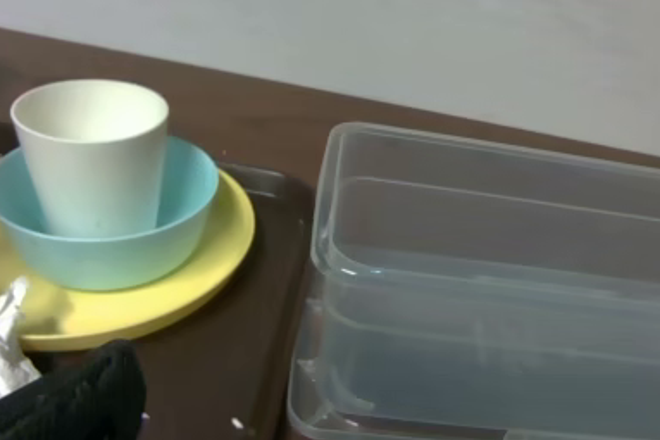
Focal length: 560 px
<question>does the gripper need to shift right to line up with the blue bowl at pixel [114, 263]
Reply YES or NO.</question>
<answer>NO</answer>
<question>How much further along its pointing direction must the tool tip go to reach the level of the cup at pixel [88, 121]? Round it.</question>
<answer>9 inches along the approach axis.</answer>
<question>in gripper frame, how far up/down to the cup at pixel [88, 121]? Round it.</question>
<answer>Shift 1 inch down.</answer>
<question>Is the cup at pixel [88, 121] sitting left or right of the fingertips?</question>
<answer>Left, judging by the image.</answer>
